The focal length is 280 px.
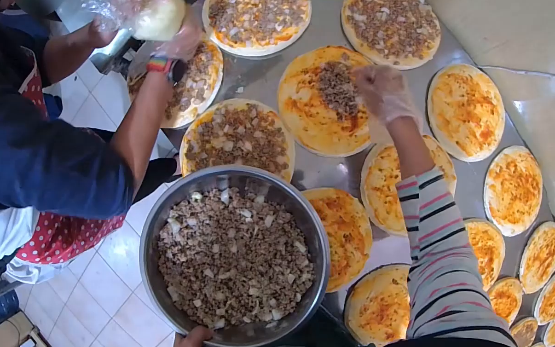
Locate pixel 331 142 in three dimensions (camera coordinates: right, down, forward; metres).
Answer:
(0.093, -0.053, 0.481)

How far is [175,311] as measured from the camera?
1.210 feet

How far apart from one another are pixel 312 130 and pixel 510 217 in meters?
0.48

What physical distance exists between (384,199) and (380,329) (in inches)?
10.78

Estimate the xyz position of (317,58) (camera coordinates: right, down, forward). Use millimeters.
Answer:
(68, -206, 472)

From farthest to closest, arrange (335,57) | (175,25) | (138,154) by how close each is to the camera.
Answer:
1. (335,57)
2. (138,154)
3. (175,25)

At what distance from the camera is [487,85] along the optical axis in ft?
1.49

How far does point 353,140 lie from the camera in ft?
1.58

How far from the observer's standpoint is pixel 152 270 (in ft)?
1.21

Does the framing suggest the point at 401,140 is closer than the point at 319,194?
Yes

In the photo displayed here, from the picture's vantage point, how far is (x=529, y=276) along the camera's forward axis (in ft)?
1.57

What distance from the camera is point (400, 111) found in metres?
0.34

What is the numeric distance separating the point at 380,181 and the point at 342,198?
78 mm

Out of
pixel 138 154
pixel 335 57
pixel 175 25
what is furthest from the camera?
pixel 335 57

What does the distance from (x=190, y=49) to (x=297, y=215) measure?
0.31 m

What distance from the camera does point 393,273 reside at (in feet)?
1.61

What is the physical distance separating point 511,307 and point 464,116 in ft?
1.71

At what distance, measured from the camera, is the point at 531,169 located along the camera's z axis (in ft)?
1.49

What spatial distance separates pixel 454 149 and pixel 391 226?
0.20 meters

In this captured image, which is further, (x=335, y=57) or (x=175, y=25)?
(x=335, y=57)

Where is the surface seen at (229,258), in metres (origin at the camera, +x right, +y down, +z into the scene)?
(-0.076, 0.132, 0.425)

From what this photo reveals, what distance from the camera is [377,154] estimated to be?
0.49 m

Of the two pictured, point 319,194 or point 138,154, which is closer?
point 138,154
